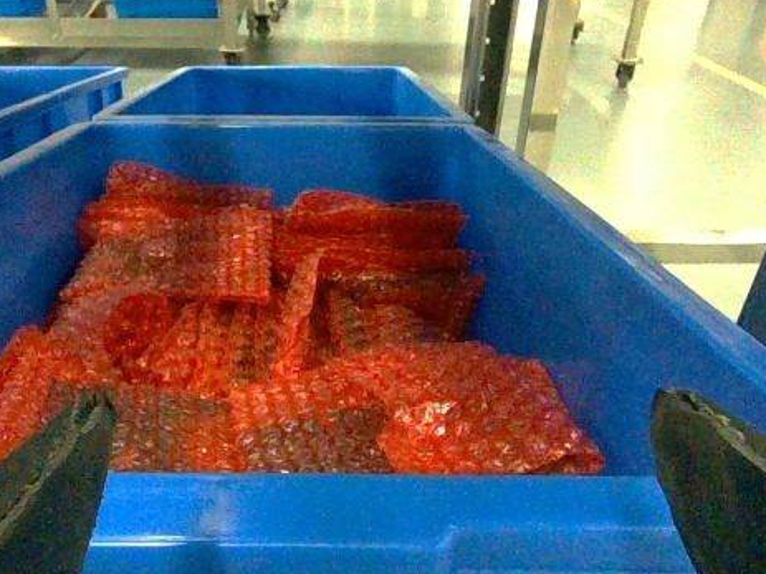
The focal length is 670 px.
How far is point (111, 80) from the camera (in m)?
0.950
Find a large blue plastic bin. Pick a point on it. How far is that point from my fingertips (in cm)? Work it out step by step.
Where the fingertips would meet: pixel (376, 421), depth ≈ 10.1 cm
Large blue plastic bin: pixel (356, 91), depth ≈ 100.6 cm
Forward = object depth - fingertip depth = 100.6 - 10.1 = 90.5 cm
Right of the fingertips ≈ 5.0 cm
Down from the fingertips ≈ -29.4 cm
Distance = sqrt(forward^2 + right^2 + down^2) = sqrt(90.5^2 + 5.0^2 + (-29.4)^2) = 95.3 cm
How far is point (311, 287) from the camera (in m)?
0.428
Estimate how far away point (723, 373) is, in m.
0.212
